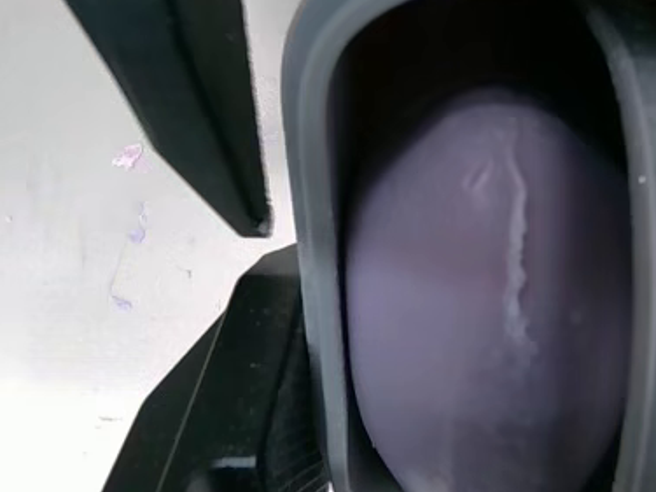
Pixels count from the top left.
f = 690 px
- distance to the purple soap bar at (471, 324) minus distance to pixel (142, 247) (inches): -4.0
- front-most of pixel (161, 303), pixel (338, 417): pixel (338, 417)
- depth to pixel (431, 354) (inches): 2.2
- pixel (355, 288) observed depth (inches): 2.4
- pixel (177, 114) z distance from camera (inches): 2.6
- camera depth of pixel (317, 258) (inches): 2.5
